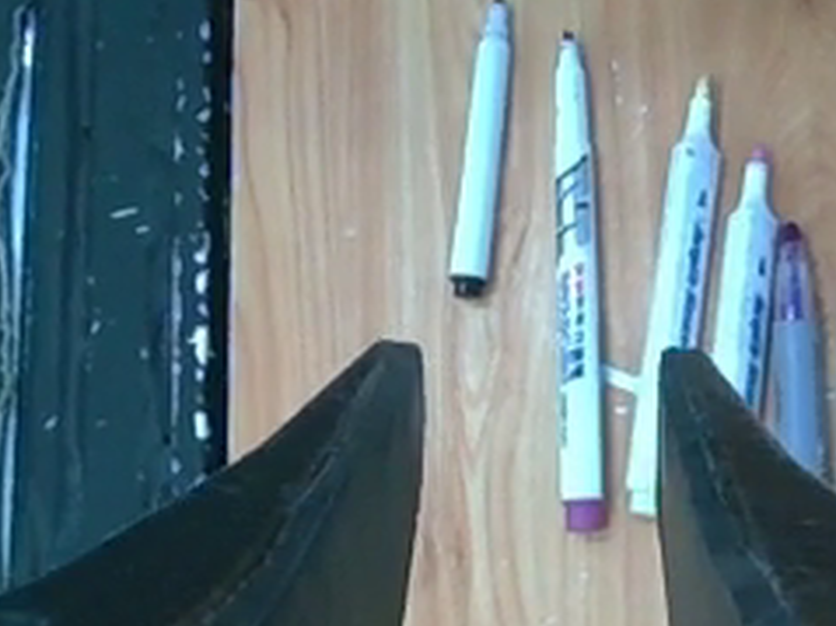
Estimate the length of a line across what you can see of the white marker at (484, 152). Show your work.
Actual size ≈ 8.4 cm
Edges: (465, 299), (504, 1)
Apparent size = √((504 - 465)² + (299 - 1)²) = 301 px
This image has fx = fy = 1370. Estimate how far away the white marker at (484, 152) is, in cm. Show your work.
Depth = focal length × actual size / apparent size = 1370 × 8.4 / 301 = 38.2 cm
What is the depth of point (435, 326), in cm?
36.5
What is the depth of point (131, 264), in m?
0.401
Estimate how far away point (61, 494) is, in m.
0.386
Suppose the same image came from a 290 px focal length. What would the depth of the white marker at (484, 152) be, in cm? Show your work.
Depth = focal length × actual size / apparent size = 290 × 8.4 / 301 = 8.1 cm
